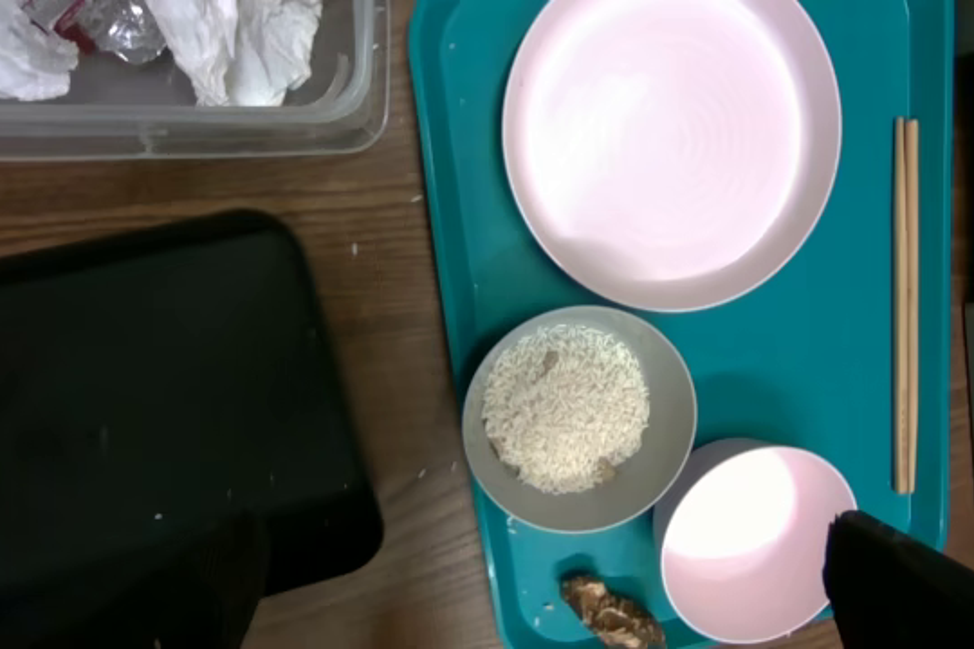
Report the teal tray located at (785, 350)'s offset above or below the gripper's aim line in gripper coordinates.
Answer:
Move 10.0 centimetres down.
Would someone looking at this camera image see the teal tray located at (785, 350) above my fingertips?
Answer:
Yes.
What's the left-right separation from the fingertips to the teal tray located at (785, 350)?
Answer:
Looks like 14.6 centimetres to the right.
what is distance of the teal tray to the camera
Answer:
That's 36.0 centimetres.
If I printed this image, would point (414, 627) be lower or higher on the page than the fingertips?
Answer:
Point (414, 627) is lower in the image.
